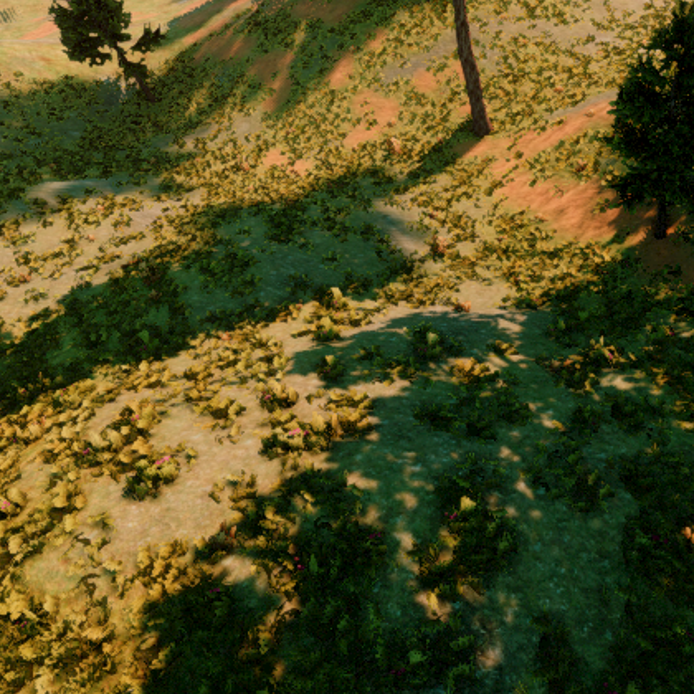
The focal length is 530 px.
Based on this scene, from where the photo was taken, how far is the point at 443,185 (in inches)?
841

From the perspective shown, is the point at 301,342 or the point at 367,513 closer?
the point at 367,513

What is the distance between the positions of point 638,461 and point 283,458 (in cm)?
600

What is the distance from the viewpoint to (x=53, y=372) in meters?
13.5

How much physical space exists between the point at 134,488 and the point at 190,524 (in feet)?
3.63

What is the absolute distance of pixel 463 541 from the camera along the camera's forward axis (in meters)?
7.25

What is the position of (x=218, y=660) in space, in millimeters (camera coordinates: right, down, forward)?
(-1367, 3458, 6330)

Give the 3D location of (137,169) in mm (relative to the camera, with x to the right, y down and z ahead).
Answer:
(-9818, -8604, 26362)

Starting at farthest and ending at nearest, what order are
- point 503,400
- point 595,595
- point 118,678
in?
point 503,400, point 595,595, point 118,678

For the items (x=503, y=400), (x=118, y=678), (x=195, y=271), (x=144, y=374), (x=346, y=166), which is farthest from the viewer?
(x=346, y=166)

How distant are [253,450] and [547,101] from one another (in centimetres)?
2158

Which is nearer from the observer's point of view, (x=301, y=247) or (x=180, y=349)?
(x=180, y=349)

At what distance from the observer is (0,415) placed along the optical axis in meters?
11.9

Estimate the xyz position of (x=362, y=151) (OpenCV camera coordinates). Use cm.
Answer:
(85, -936, 2473)

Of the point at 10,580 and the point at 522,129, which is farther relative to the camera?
the point at 522,129

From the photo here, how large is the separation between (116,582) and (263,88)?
28223 mm

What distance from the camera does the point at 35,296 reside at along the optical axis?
54.0 ft

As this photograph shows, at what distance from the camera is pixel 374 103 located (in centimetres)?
2621

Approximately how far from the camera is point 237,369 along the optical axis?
38.3ft

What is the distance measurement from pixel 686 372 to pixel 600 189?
8836mm

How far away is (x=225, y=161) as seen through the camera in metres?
26.8

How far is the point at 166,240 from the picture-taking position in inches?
733

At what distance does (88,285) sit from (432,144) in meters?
15.5
